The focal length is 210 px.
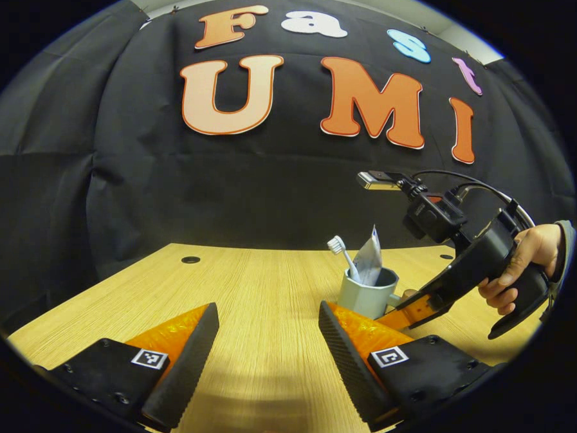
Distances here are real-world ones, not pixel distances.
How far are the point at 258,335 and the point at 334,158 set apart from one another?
0.56 meters

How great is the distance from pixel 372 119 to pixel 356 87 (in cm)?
13.4

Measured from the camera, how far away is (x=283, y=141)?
571 millimetres

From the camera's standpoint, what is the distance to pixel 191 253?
0.58 meters

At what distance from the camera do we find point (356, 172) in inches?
24.20

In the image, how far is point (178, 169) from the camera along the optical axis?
22.11 inches

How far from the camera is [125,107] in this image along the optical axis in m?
0.40

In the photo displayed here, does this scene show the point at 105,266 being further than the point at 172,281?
Yes

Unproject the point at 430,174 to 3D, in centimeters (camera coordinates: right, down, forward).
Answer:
(55.4, -17.7, 63.2)

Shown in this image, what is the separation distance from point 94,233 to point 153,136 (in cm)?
42.3

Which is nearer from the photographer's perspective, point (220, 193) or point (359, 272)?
point (359, 272)

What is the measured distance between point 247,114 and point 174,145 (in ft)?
0.85

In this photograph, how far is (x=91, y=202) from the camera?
0.41 meters

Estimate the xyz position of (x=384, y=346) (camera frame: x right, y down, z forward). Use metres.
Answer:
(0.048, 0.070, 0.071)

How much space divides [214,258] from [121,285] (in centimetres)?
28.8

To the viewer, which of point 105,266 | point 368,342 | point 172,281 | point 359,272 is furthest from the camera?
point 105,266

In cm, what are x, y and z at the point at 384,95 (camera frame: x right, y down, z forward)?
(34.8, -46.8, 53.2)

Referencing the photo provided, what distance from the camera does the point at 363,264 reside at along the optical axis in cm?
28.4

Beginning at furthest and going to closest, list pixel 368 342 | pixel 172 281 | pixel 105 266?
pixel 105 266
pixel 172 281
pixel 368 342

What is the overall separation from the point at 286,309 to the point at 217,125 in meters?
0.58

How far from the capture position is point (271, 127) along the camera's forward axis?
0.55m

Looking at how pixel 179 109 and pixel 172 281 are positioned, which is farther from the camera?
pixel 179 109

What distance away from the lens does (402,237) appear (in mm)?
690
